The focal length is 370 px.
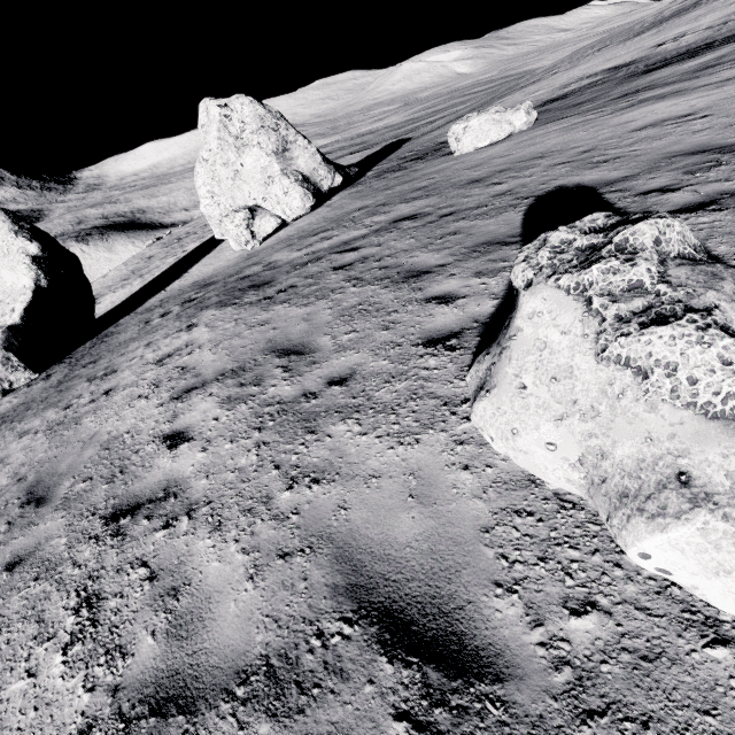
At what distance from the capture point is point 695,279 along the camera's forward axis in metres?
2.35

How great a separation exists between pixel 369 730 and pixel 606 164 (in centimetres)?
991

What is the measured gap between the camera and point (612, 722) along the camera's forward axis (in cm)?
172

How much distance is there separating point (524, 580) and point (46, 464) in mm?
7278

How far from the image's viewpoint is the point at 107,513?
4.17m

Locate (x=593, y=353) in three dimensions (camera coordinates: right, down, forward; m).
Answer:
(1.47, -0.09, 2.40)

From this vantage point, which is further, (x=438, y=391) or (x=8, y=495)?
(x=8, y=495)

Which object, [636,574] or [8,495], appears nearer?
[636,574]

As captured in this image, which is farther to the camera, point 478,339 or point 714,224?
point 714,224

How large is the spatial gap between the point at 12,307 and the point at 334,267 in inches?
535

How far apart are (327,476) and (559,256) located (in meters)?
2.74

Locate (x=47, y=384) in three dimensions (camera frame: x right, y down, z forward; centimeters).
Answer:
(-1023, 53, 1176)

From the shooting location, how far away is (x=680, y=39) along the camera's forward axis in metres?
17.8

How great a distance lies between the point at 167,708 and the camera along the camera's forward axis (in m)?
2.35

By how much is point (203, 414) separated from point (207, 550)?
222 centimetres

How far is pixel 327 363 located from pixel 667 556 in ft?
12.6

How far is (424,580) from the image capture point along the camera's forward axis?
245cm

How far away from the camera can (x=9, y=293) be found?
559 inches

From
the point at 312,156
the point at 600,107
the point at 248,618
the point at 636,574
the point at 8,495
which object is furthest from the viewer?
the point at 312,156

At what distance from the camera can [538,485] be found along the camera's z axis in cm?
271

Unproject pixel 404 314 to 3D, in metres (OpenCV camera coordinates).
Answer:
(0.54, -0.78, 5.35)

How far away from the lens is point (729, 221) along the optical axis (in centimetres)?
456

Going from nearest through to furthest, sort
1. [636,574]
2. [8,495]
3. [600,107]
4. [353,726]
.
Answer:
[353,726] → [636,574] → [8,495] → [600,107]
